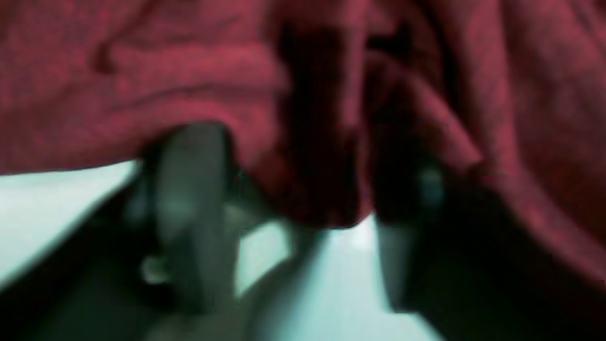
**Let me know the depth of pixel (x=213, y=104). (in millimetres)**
About 95 mm.

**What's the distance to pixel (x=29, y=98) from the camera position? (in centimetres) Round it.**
About 9 cm.

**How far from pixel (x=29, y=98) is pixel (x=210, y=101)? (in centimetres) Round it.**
Just about 4 cm.

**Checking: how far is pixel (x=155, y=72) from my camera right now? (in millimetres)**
Close to 92 mm.

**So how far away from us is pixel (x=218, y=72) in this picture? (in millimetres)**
It's about 95 mm away.

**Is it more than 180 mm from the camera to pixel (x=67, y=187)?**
No.

